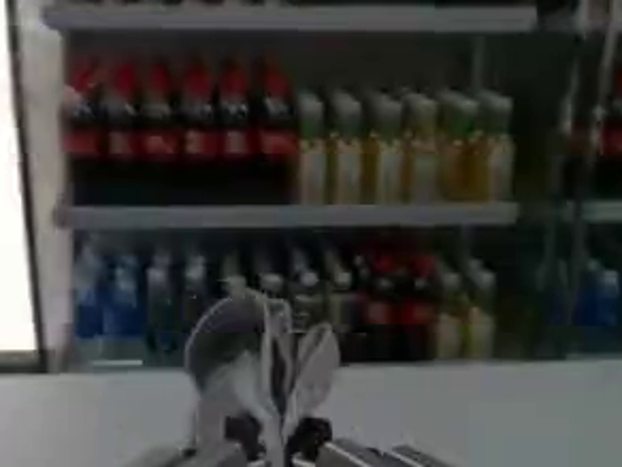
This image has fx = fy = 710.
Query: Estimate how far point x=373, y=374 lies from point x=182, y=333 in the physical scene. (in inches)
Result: The distance is about 32.3 in.
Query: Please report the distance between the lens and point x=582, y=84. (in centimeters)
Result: Roughly 125.7 cm from the viewpoint.
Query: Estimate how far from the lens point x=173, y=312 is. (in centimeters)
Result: It's roughly 134.4 cm from the lens.
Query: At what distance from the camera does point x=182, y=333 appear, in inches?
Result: Looks like 53.6 in.
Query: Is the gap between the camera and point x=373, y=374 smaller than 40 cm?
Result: No.
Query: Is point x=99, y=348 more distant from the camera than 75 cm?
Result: Yes.
